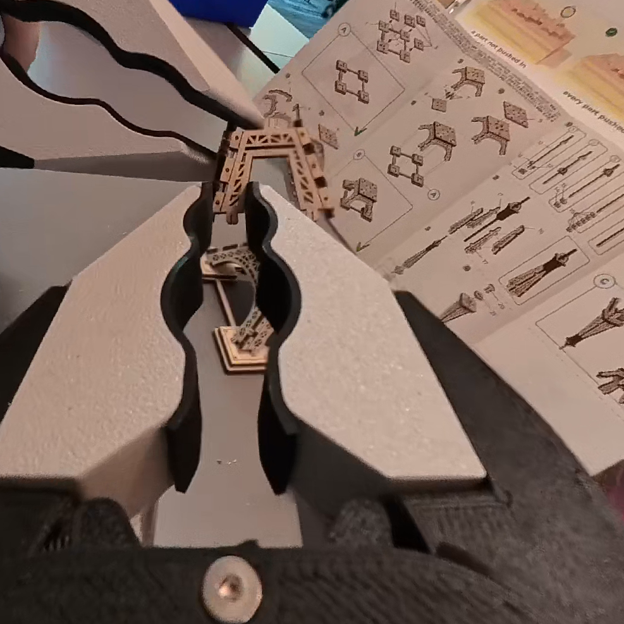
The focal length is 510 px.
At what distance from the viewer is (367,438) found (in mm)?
74

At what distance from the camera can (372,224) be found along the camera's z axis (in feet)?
1.23

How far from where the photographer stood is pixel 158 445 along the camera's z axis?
0.229ft

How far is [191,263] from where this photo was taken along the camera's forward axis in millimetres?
101

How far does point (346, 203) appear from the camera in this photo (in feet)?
1.26

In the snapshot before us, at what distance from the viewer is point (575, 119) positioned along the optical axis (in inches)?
13.46

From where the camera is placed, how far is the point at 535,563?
0.07m

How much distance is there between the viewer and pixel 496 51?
382 mm

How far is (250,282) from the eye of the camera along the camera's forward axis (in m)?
0.30
